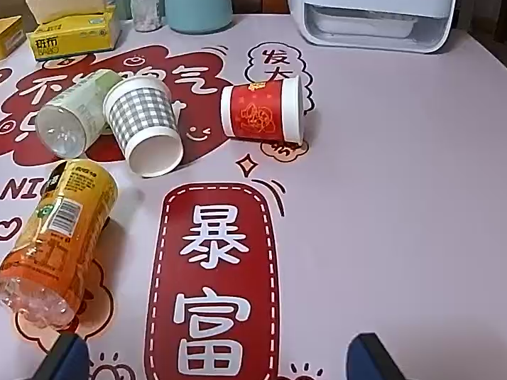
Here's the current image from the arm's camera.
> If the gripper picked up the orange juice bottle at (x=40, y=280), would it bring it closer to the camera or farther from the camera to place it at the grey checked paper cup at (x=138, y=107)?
farther
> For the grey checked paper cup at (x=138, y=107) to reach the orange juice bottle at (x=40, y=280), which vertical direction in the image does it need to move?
down
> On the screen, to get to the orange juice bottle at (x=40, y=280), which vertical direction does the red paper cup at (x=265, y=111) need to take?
down
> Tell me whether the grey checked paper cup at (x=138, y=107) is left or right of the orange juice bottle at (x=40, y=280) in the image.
right
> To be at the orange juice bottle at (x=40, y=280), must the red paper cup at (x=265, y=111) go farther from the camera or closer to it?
closer
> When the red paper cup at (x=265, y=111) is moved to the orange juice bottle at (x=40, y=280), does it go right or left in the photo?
left
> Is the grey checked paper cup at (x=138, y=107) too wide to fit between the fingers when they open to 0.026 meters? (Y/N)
Y
